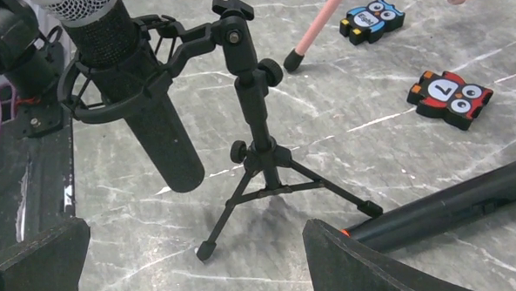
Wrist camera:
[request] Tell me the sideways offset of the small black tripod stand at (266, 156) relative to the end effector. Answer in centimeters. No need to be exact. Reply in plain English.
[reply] 5 centimeters to the right, approximately.
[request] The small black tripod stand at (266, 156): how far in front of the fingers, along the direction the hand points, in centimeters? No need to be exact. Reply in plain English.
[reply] Looks like 14 centimeters.
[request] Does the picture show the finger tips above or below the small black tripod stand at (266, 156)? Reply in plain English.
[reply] In the picture, the finger tips are below the small black tripod stand at (266, 156).
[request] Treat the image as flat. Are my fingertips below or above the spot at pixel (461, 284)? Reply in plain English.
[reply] In the image, the fingertips are above the spot at pixel (461, 284).
